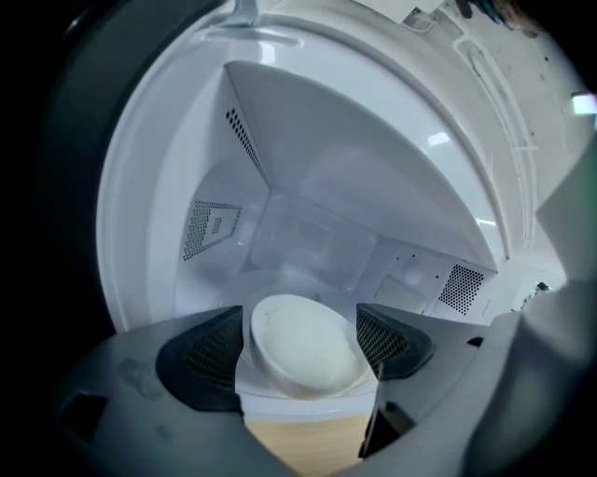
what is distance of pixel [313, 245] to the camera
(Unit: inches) About 12.0 inches.
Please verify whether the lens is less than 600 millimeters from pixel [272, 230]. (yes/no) Yes.
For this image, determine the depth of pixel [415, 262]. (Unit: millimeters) About 201 millimeters.
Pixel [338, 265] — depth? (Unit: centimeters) About 31.7 centimeters.
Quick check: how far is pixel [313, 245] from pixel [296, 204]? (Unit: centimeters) About 9.6 centimeters.
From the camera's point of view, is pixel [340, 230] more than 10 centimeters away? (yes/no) Yes.
